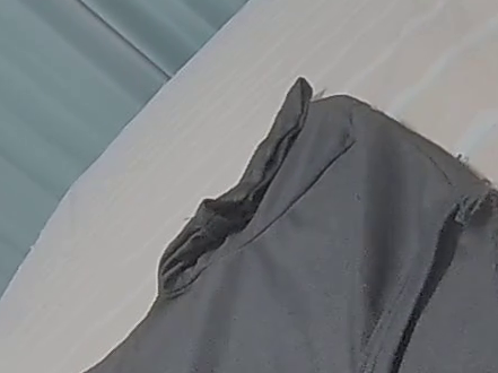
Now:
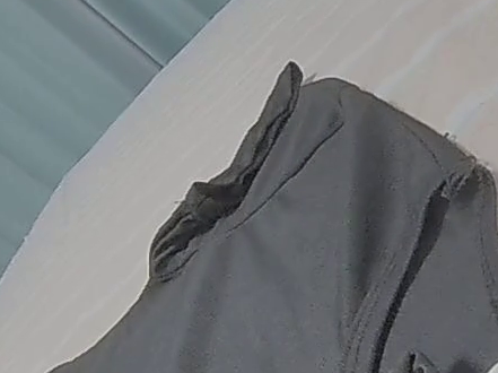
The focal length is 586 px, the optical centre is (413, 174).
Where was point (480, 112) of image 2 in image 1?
[493, 134]
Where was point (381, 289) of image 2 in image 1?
[394, 314]
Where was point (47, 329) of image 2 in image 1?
[54, 341]
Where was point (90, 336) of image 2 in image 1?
[98, 350]
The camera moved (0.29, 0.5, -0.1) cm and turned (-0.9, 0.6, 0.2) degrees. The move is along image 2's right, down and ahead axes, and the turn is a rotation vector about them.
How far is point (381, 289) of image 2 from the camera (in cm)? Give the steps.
In image 1: (394, 314)
Lens distortion: small
Without the rotation = (394, 314) rotated by (0.9, -0.6, -0.2) degrees = (388, 304)
Parallax in y = 304 - 289 = 15 px
Pixels from centre = 304 - 174 = 130 px
Depth = (focal length · move down - pixels from centre · move ahead) / parallax = (586 · 0.5 - 130 · (-0.1)) / 15 = (293 - (-13)) / 15 = 306 / 15 = 20.4 cm
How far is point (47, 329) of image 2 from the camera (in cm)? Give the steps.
In image 1: (54, 341)
Lens distortion: too large to triangulate
Depth by eye ≈ 56.7 cm
